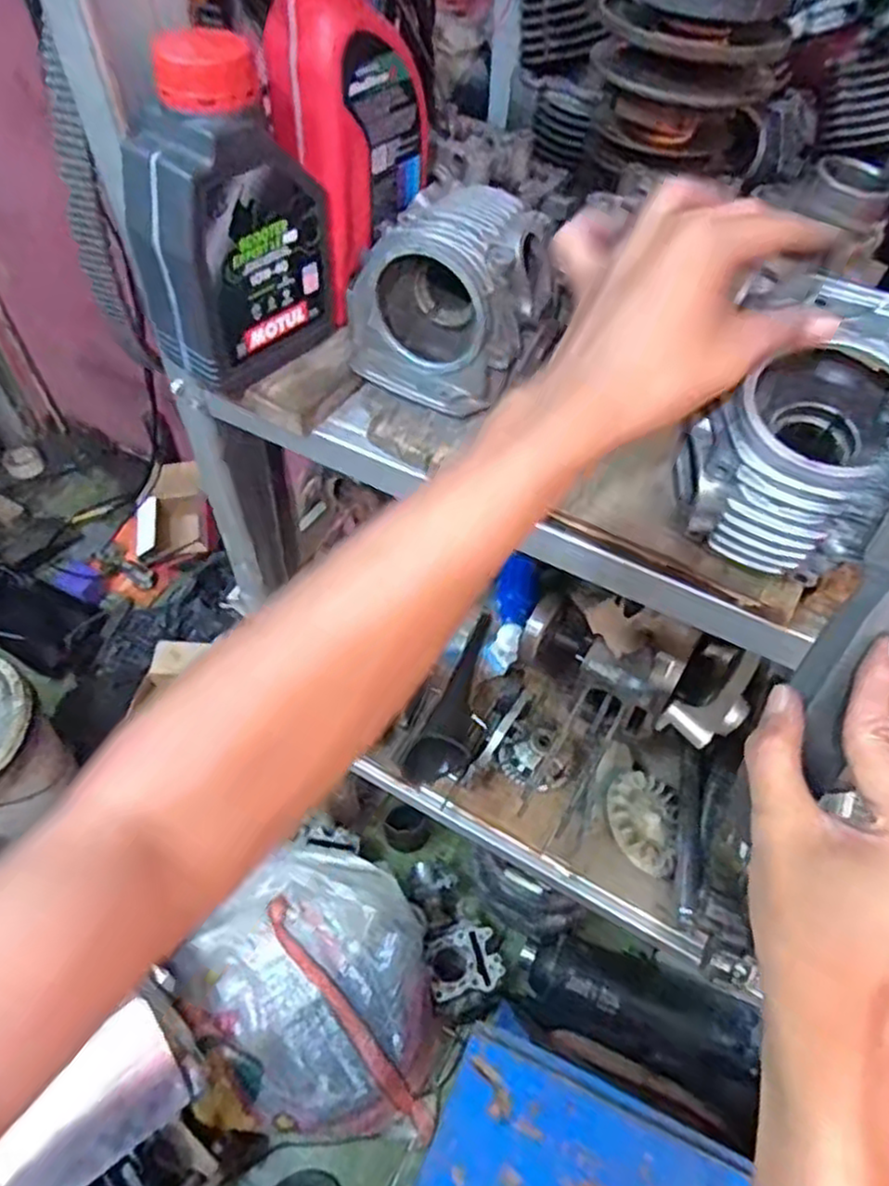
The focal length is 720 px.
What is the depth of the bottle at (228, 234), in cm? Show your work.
Edge pixels: (174, 30), (263, 379)
True size ~ 23.0 cm
Apparent size = sqrt((263 - 174)**2 + (379 - 30)**2) = 360 px
Distance = focal length * true size / apparent size = 720 * 23.0 / 360 = 46.0 cm
